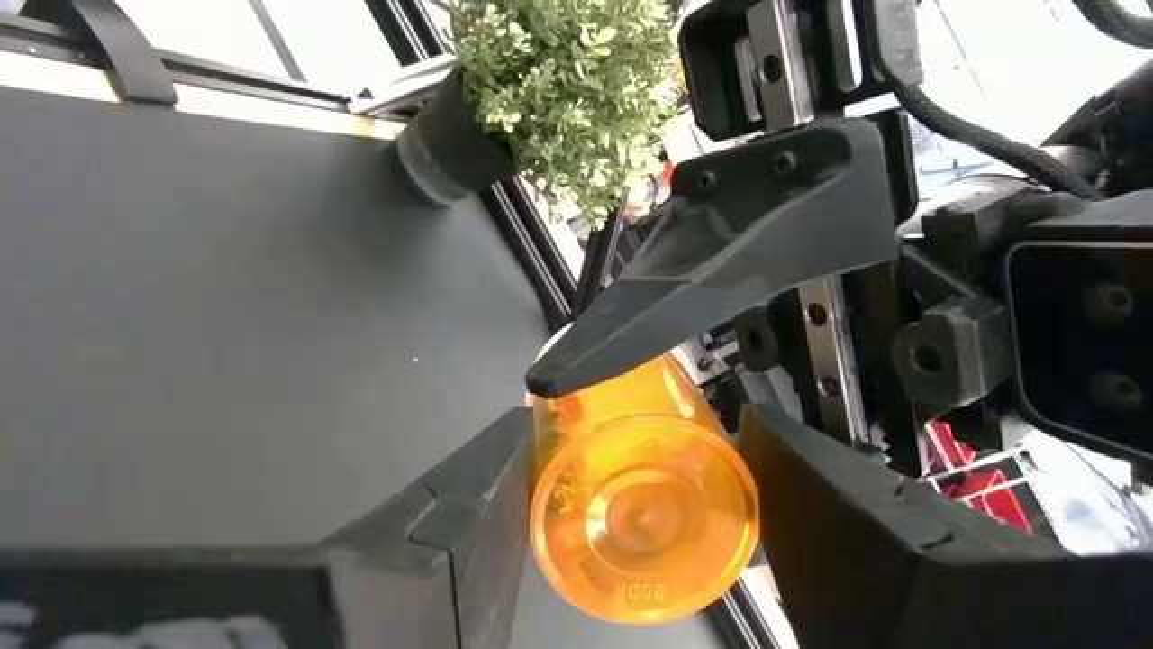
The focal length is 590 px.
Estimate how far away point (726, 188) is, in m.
0.145
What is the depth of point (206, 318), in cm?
24.3
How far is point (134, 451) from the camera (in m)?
0.198
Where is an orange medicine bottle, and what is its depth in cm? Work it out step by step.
Position in the image: (642, 512)
Edge pixels: (600, 385), (677, 618)
Size in the image = √((677 − 600)² + (618 − 385)²) = 245 px
Actual size ≈ 4.2 cm
Distance = focal length × actual size ÷ size in the image = 590 × 4.2 ÷ 245 = 10.1 cm
